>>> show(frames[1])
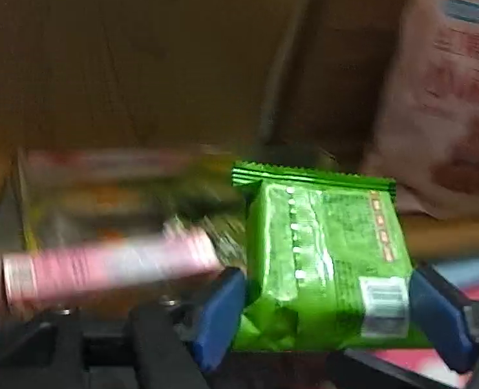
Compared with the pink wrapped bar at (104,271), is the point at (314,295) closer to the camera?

Yes

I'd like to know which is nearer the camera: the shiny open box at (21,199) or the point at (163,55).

The shiny open box at (21,199)

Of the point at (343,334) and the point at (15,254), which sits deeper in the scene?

The point at (15,254)

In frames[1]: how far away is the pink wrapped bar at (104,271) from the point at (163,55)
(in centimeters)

Around 18.4 cm

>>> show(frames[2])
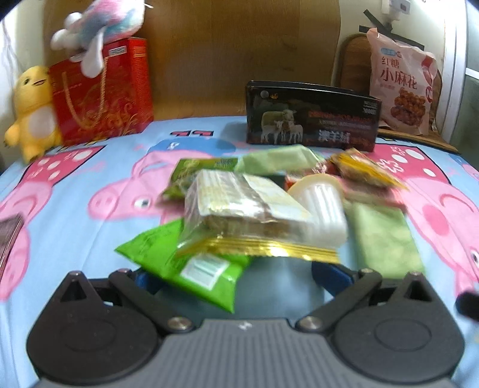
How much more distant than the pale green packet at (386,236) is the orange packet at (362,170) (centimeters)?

Around 2.5 cm

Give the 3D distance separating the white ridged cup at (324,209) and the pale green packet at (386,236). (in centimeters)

Around 5.4 cm

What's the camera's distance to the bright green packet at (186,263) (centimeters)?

Around 11.0 cm

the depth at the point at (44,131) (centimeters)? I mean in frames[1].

Around 35.8 cm

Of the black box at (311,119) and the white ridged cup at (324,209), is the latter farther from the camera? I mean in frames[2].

No

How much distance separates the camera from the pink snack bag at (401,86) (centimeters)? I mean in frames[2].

Around 33.5 cm

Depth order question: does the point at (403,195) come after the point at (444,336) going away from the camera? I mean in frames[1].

Yes

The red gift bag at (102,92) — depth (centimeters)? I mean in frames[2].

Around 30.8 cm

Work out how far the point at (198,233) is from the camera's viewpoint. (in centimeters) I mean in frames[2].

Around 12.0 cm

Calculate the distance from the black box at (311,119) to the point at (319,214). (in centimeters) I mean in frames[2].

Around 18.9 cm

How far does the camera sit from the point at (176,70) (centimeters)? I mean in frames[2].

Around 40.2 cm

